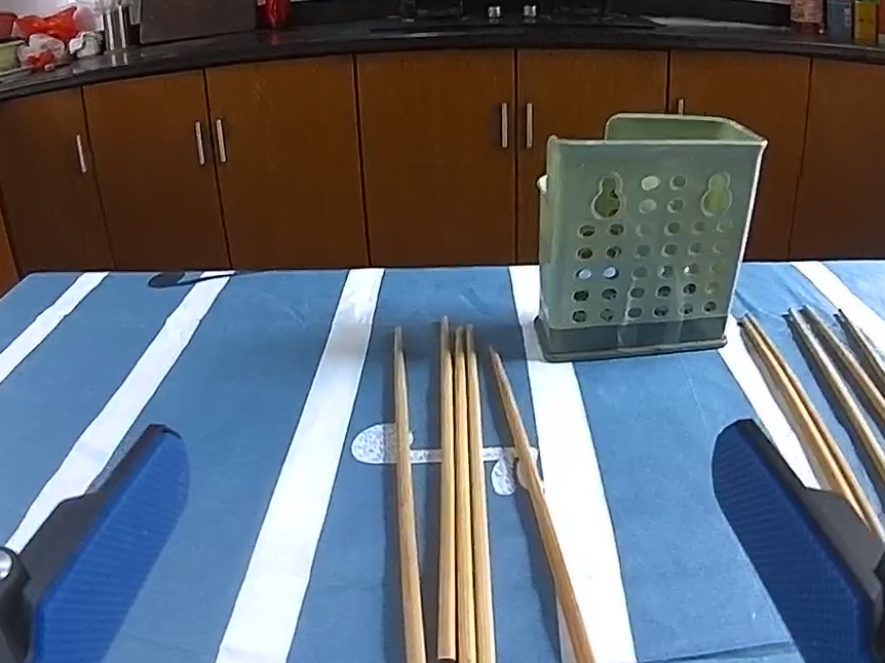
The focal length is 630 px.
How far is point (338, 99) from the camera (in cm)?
143.3
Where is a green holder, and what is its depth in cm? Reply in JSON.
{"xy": [648, 229], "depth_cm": 35.5}
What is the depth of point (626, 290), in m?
0.373
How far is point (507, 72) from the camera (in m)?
1.413
